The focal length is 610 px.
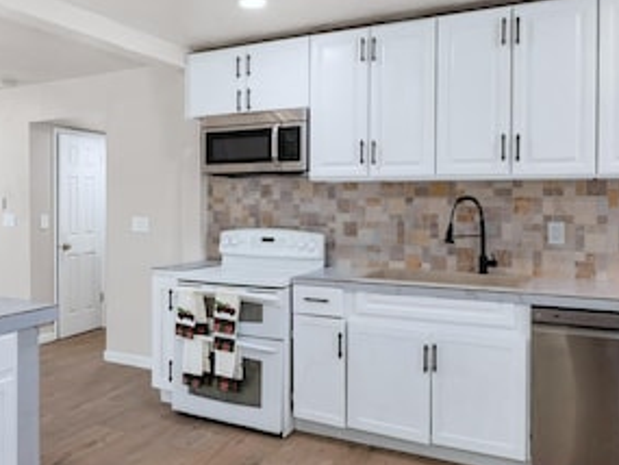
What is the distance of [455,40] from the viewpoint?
11.2 ft

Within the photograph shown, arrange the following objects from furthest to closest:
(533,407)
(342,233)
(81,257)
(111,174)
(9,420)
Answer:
(81,257) > (111,174) > (342,233) > (533,407) > (9,420)

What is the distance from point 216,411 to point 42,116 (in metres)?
3.21

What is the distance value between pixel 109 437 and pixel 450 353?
6.34 ft

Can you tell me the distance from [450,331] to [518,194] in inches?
37.8

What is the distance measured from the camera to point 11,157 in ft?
17.7

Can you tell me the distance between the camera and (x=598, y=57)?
3.15 meters

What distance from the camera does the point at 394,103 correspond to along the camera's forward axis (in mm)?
3550

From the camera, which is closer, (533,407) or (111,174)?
(533,407)

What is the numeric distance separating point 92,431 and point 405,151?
7.97ft

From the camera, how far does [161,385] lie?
3887 millimetres

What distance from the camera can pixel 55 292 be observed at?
18.4ft

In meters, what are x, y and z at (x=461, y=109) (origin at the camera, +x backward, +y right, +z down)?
(-3.40, 0.79, -0.66)

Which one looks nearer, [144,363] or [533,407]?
[533,407]

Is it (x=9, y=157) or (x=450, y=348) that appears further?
(x=9, y=157)

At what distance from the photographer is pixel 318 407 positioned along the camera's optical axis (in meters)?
3.47

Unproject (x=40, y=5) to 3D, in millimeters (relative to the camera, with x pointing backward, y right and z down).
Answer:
(-3032, -1431, -1202)

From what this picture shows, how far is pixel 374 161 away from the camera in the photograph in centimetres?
360

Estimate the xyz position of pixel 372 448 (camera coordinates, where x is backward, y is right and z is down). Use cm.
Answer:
(-342, 32, 118)

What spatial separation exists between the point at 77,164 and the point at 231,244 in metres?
2.55

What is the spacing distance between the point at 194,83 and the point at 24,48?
3.98 ft

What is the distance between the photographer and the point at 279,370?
3.47 m

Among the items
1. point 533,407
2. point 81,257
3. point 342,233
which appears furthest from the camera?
point 81,257
